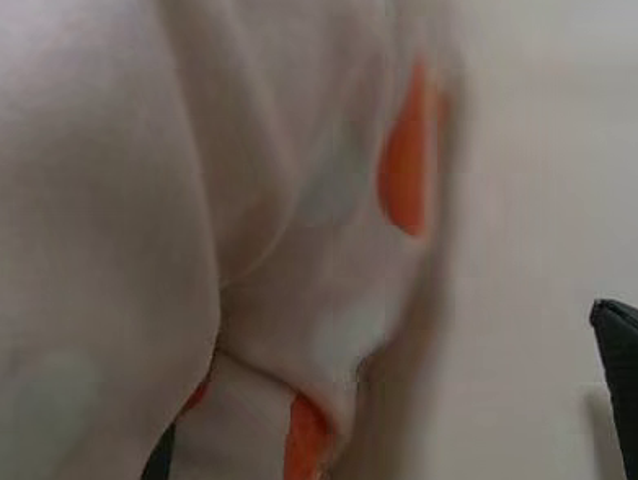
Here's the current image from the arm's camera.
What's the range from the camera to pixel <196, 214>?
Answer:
about 7.1 cm
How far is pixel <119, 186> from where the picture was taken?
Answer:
about 6.3 cm
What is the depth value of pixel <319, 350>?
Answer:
about 12.2 cm
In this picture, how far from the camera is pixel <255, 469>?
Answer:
about 10.5 cm
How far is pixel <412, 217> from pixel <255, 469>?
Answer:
about 6.5 cm
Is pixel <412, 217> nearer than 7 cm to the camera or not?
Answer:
nope
